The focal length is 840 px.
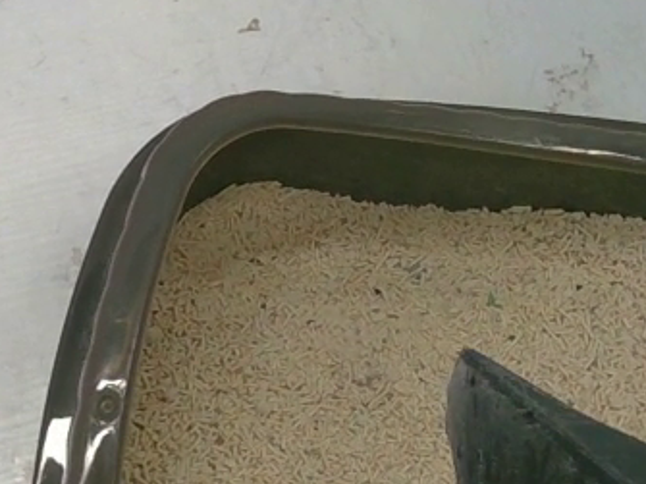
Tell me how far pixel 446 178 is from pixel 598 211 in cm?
7.8

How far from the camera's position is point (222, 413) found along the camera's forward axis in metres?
0.333

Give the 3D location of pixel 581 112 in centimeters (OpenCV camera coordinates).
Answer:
(11.8, -6.0, 40.2)

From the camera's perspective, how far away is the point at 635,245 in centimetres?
37.0

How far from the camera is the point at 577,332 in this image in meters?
0.358

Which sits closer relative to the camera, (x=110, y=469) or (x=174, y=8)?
(x=110, y=469)

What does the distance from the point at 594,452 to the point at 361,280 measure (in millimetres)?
263

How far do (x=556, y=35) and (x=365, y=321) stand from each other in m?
0.172

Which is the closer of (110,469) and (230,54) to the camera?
(110,469)

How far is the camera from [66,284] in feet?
1.166

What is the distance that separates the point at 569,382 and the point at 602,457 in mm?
266

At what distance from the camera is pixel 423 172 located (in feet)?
1.075

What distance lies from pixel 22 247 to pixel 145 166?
5.07 inches

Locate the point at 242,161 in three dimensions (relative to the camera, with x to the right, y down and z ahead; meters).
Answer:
(-0.031, -0.030, 0.309)

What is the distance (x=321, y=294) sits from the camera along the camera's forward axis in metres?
0.355

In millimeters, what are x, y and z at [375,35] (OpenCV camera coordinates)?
(24, -98, 406)

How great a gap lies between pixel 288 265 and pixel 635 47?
0.656ft

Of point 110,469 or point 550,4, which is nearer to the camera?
point 110,469

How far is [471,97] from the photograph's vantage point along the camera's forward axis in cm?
40.0

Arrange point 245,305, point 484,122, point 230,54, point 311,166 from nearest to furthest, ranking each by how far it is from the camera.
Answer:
point 484,122, point 311,166, point 245,305, point 230,54

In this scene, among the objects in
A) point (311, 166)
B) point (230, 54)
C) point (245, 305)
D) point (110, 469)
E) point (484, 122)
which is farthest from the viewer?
point (230, 54)

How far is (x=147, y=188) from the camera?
25.5 cm

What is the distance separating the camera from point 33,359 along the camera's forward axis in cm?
34.4
